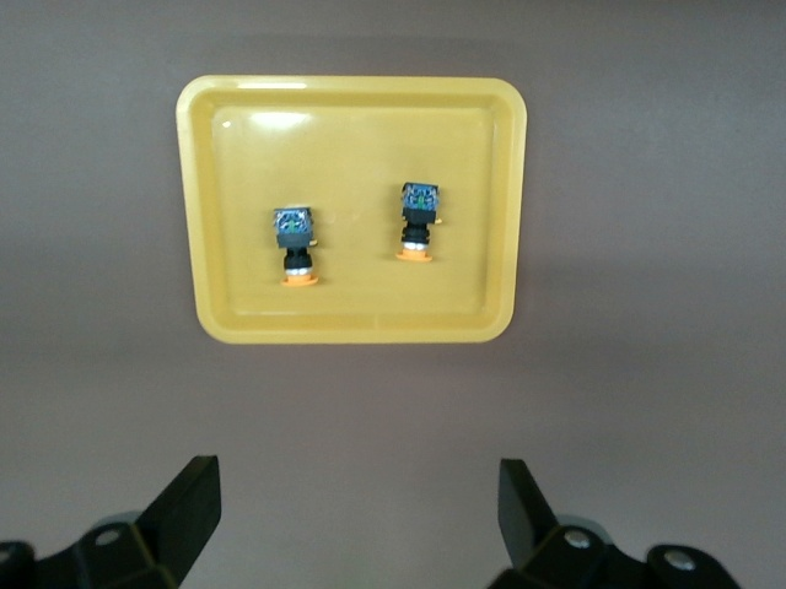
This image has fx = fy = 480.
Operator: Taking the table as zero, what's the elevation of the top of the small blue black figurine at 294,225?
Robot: 3.1 cm
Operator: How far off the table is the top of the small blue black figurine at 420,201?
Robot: 3.1 cm
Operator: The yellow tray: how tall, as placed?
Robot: 2.8 cm
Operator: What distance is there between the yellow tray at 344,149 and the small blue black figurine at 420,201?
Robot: 9.7 cm
